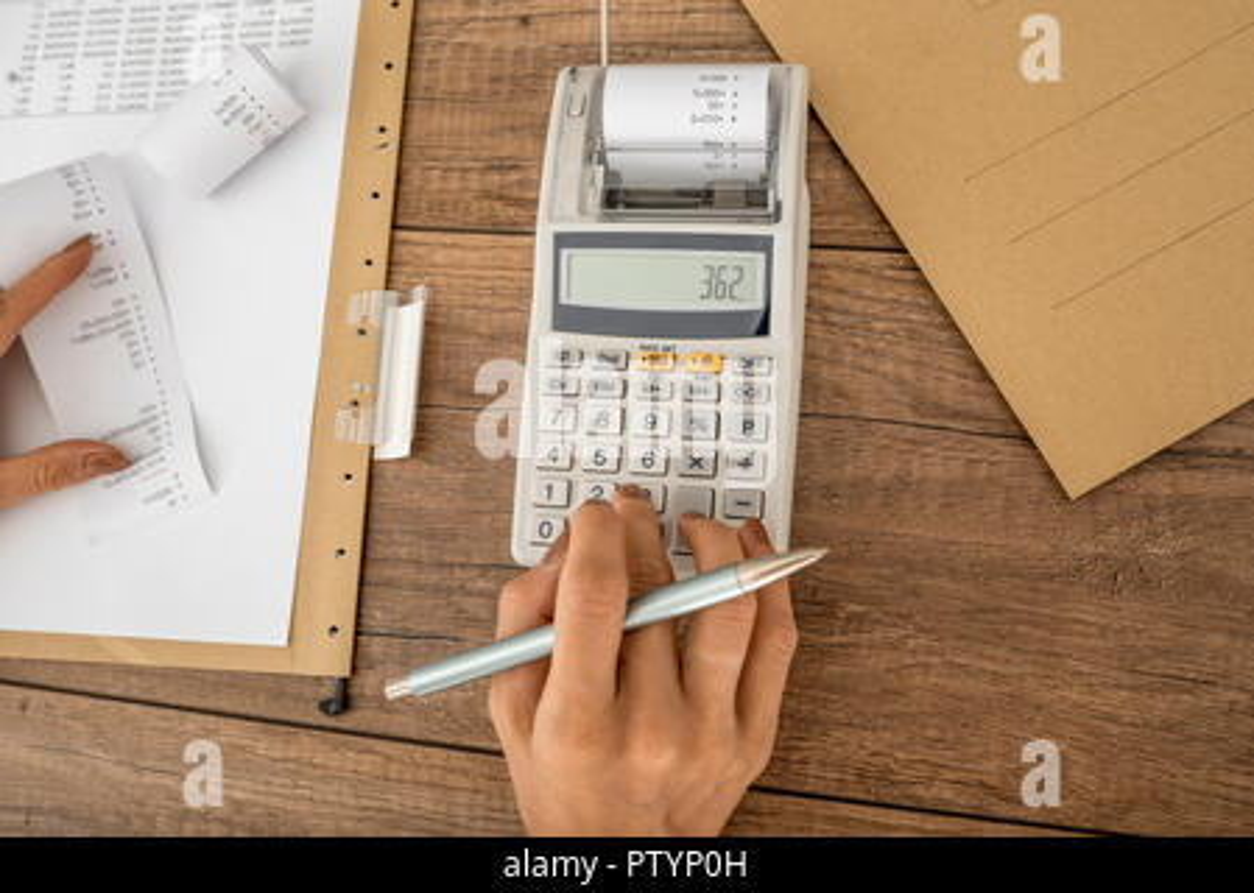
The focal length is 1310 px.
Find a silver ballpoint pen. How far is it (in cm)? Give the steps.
Position in the image: (632, 618)
Opposite edges: (386, 690), (822, 551)
Apparent size = sqrt((822 - 386)^2 + (690 - 551)^2) = 458 px
Actual size ≈ 14.6 cm
Depth = focal length * actual size / apparent size = 1310 * 14.6 / 458 = 41.8 cm
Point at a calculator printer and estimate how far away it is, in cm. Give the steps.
Position in the image: (668, 299)
Opposite edges: (680, 573), (702, 65)
Apparent size = sqrt((702 - 680)^2 + (573 - 65)^2) = 508 px
Actual size ≈ 18.3 cm
Depth = focal length * actual size / apparent size = 1310 * 18.3 / 508 = 47.2 cm
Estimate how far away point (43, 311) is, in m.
0.546
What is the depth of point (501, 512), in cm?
51.4
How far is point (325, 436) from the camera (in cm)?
52.9
